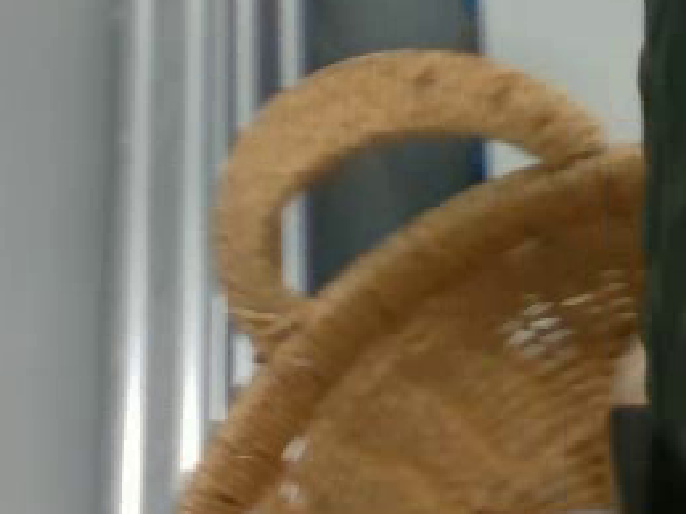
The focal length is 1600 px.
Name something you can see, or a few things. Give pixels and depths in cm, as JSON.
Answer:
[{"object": "wicker basket", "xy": [366, 446], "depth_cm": 41.9}]

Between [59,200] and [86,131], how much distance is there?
1.43 inches

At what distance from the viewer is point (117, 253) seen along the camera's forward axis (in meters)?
0.635

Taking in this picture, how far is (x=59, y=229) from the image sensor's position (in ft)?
2.040

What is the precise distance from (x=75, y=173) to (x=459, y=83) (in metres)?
0.303

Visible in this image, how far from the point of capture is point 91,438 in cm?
61.1

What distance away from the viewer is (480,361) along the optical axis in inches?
16.30

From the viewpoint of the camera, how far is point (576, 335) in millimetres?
408

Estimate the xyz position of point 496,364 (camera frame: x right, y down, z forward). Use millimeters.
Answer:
(40, 28, 414)

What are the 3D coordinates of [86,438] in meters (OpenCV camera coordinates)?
(-0.093, 0.067, 0.608)

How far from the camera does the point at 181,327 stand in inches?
23.87

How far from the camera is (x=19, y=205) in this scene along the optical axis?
1.995 ft

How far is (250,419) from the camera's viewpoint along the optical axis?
41.3cm

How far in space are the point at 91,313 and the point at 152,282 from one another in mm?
27

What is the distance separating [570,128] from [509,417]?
0.288ft

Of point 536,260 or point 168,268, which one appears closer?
point 536,260
